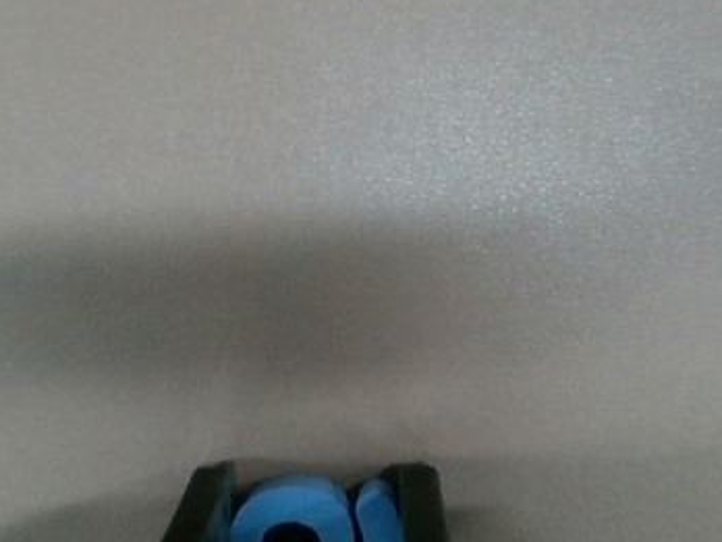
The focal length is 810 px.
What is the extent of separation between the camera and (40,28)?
15.7 centimetres

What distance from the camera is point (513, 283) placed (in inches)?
6.23

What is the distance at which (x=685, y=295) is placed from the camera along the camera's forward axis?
158 mm

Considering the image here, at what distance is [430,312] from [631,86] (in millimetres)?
60

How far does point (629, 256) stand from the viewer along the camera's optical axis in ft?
0.517

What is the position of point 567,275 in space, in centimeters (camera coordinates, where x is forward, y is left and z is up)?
(15.8, -4.1, -0.1)

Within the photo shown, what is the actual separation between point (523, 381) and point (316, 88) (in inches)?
2.78

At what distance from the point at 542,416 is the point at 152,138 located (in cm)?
9.4

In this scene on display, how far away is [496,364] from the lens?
0.159 m

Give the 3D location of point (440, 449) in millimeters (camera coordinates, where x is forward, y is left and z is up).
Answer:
(161, -16, -35)

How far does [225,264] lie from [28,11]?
6.4 centimetres

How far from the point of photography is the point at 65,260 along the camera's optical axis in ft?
0.524

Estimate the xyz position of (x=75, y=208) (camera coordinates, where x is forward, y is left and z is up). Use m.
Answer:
(0.159, 0.056, 0.012)

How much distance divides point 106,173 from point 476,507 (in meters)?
0.098

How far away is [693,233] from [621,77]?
34mm

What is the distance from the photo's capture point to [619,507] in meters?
0.161

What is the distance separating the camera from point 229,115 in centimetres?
15.7

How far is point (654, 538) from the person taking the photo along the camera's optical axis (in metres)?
0.161
